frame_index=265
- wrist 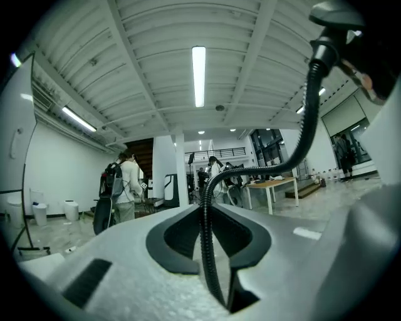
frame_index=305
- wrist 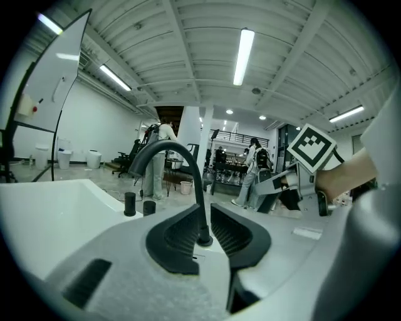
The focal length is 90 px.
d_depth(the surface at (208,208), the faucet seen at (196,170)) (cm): 132
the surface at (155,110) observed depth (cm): 369
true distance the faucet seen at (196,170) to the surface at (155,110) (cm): 457
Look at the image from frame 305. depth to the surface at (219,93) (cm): 250
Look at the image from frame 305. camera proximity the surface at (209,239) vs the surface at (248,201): surface at (209,239)
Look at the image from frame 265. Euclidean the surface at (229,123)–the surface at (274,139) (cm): 451
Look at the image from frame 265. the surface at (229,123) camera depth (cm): 297
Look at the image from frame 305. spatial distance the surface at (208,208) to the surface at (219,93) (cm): 303
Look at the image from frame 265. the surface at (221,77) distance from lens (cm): 154
